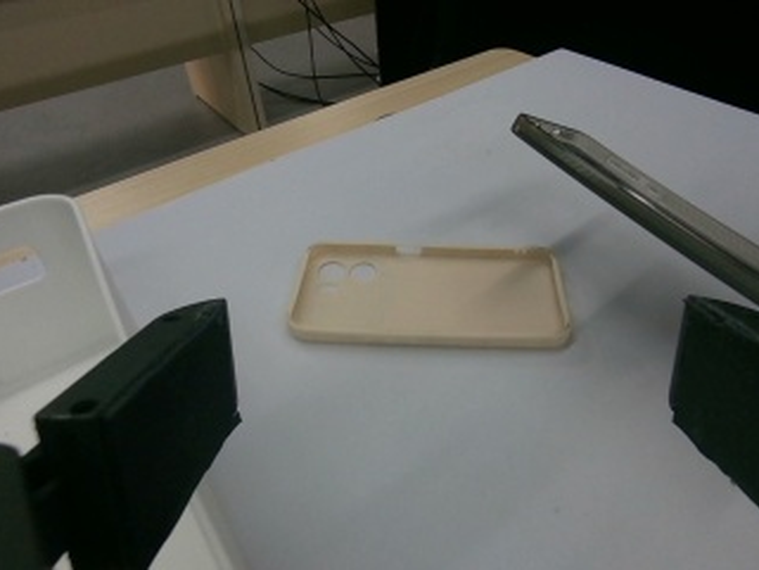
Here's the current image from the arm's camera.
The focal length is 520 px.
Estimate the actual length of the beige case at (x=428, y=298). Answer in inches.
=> About 6.7 inches.
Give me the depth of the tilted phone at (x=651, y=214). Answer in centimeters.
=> About 23.9 centimeters.
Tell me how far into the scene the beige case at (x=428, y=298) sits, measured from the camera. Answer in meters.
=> About 0.328 meters.
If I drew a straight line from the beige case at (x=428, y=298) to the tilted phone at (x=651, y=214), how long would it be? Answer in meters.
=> About 0.141 meters.
